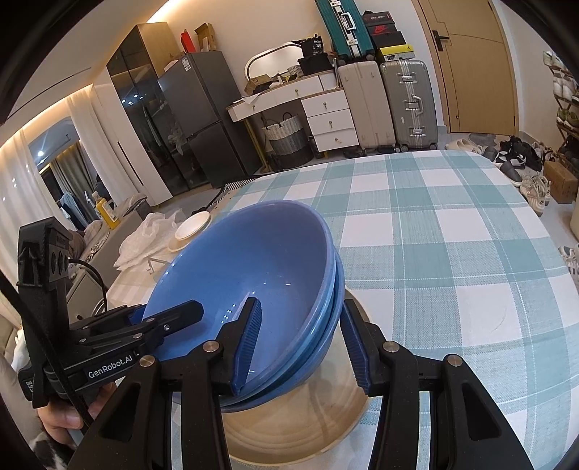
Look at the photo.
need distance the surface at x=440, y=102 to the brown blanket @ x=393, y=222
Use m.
Not in this picture.
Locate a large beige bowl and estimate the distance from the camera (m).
x=289, y=430, 0.17 m
